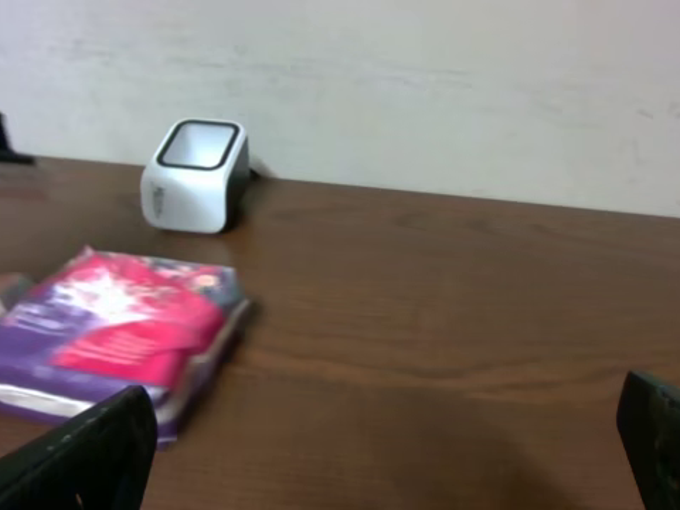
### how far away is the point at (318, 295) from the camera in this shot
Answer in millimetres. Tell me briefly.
Its depth is about 411 mm.

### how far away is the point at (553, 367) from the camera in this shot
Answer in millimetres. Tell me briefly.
It's about 339 mm away.

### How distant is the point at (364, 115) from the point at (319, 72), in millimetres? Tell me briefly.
That's roughly 73 mm.

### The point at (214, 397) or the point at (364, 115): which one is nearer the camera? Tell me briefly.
I'd say the point at (214, 397).

